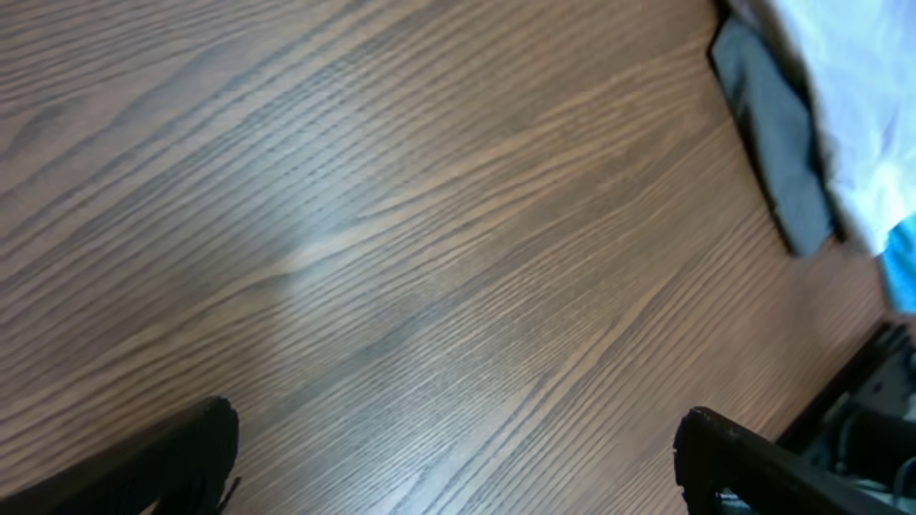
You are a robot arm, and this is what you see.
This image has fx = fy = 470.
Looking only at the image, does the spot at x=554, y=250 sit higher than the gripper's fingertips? Yes.
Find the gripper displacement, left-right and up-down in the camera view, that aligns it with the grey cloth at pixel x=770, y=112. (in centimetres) The offset is 26.7 centimetres right and 1.1 centimetres up.
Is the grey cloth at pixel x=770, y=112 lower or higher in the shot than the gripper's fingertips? The grey cloth at pixel x=770, y=112 is higher in the shot.
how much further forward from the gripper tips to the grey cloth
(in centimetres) Roughly 34.1 centimetres ahead of the tips.
